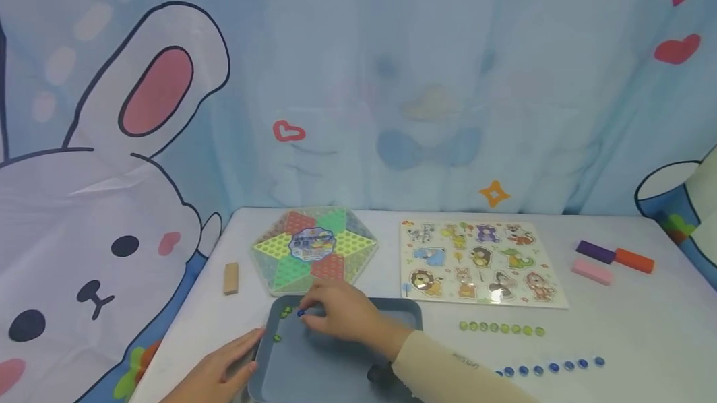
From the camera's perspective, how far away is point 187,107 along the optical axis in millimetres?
560

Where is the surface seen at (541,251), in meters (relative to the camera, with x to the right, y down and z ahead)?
(0.380, 0.114, 0.690)

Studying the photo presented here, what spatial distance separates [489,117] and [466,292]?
37.0 cm

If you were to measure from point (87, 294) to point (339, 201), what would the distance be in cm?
50.9

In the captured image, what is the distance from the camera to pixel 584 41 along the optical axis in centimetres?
48.1

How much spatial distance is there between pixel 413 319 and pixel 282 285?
0.262 meters

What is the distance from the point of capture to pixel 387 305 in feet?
2.036

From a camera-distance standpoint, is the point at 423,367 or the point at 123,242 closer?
the point at 423,367

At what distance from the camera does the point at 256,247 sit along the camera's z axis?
0.732 metres

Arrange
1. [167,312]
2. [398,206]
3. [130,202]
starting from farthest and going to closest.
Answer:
1. [398,206]
2. [167,312]
3. [130,202]

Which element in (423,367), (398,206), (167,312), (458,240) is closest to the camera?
(423,367)

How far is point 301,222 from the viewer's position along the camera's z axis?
0.787 metres

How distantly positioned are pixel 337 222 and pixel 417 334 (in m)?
0.377

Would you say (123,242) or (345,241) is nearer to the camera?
(123,242)

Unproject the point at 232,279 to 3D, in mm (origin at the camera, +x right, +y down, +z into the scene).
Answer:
(-265, 181, 680)

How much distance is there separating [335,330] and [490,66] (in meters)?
0.522

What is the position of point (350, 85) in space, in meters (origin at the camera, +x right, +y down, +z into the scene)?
(-0.014, -0.236, 0.576)

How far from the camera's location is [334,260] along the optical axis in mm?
696

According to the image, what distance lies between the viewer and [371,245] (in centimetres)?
72.2

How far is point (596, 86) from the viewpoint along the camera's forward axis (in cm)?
53.9

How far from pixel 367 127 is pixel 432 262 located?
0.337 m

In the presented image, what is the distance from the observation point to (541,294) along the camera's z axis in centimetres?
61.7

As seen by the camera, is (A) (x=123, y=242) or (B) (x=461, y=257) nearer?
(A) (x=123, y=242)
